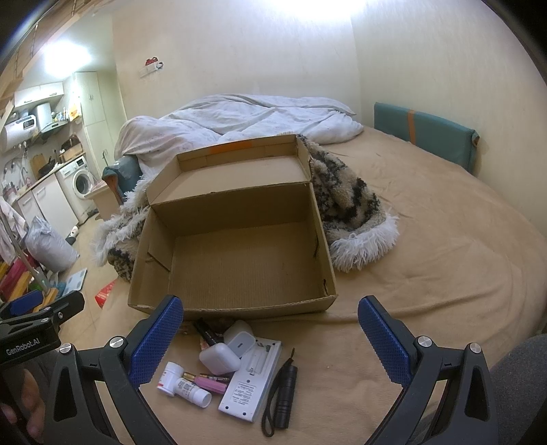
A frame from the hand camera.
Input: Depth reading at the black cylindrical torch at [285, 394]?
Output: About 197 millimeters
Input: How far would I have to move to get from the white flat battery charger at [251, 380] to the black cylindrical torch at [285, 394] in a straight line?
Output: About 45 millimeters
Input: What distance separates the white flat battery charger at [251, 380] from the camera?
Output: About 213 millimeters
Input: Estimate the distance that separates the tan bed sheet at [427, 274] and the surface at [310, 225].
Output: About 240 millimeters
Input: What is the depth value of the shaggy black-and-cream blanket at [345, 195]?
Output: About 382 millimeters
Input: I'm trying to tell which is farther from the camera, the surface at [372, 81] or the empty open cardboard box at [239, 260].
Output: The surface at [372, 81]
